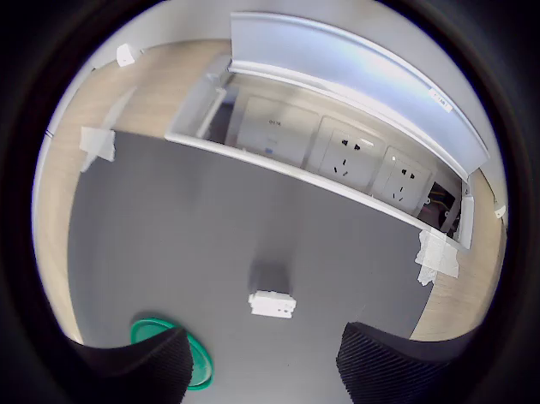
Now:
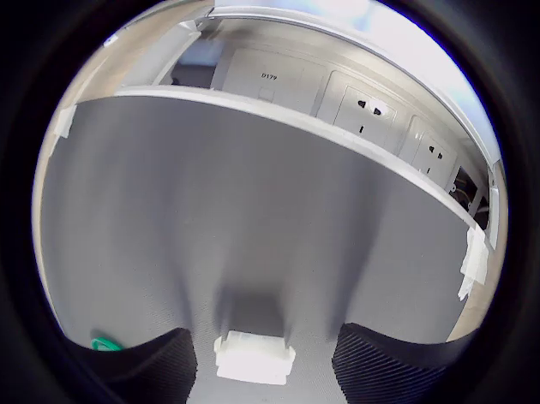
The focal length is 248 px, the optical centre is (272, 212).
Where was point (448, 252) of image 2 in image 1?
[397, 247]
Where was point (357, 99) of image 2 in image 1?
[342, 139]
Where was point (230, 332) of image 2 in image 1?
[257, 291]
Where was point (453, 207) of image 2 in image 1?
[400, 217]
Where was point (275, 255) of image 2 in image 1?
[283, 244]
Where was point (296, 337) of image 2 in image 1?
[296, 294]
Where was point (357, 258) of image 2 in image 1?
[327, 247]
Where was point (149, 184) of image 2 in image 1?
[211, 207]
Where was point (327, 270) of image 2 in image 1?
[310, 253]
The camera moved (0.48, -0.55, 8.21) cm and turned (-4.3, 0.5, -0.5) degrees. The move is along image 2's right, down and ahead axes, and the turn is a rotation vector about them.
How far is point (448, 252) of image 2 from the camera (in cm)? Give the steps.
In image 1: (397, 247)
Lens distortion: too large to triangulate
Estimated depth ≈ 8.8 cm
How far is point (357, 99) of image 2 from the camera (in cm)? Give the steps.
In image 1: (342, 139)
Lens distortion: too large to triangulate
Estimated depth ≈ 18.2 cm
